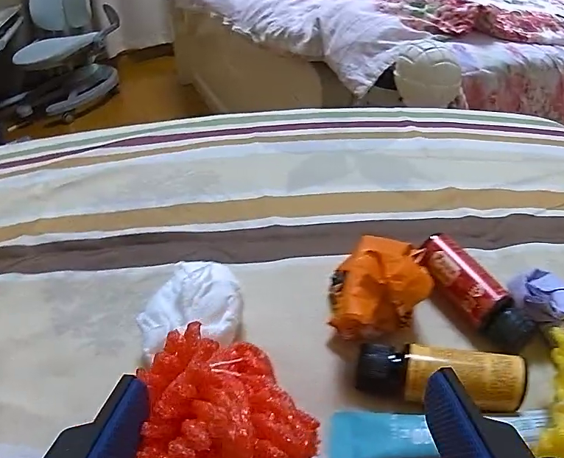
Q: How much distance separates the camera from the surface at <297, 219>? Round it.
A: 0.27 m
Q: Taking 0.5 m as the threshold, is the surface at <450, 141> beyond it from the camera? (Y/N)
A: N
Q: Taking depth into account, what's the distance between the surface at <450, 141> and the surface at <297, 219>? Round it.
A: 0.16 m
